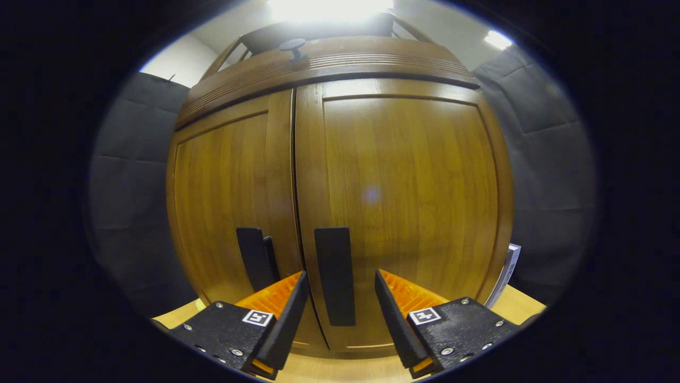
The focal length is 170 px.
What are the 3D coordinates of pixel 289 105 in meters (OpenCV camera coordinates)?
(-0.063, -0.125, 0.176)

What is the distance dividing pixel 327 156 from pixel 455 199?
0.150 m

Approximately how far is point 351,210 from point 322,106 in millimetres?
138

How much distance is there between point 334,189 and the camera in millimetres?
171

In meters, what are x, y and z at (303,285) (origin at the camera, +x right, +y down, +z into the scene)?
(-0.033, 0.090, 0.128)

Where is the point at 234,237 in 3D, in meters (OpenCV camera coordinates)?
(-0.137, 0.061, 0.182)

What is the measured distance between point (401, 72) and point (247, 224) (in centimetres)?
29.8

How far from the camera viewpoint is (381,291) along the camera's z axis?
117mm

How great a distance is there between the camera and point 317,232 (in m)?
0.146

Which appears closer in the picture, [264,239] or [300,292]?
[300,292]

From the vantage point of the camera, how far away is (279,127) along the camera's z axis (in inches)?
6.97

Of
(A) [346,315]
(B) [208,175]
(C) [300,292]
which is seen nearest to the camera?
(C) [300,292]

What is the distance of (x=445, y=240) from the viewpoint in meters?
0.161

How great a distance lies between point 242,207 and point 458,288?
1.011 feet

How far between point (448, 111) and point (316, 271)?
268 millimetres

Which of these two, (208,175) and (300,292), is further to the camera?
(208,175)

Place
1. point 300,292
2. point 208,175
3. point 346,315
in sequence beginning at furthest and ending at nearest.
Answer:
1. point 208,175
2. point 346,315
3. point 300,292

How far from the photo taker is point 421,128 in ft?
0.532

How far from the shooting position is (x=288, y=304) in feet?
0.291

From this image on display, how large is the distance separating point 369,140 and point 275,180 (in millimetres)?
112

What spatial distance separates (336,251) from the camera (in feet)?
0.479

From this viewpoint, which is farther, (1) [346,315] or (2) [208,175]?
(2) [208,175]

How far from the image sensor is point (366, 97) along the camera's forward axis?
167mm
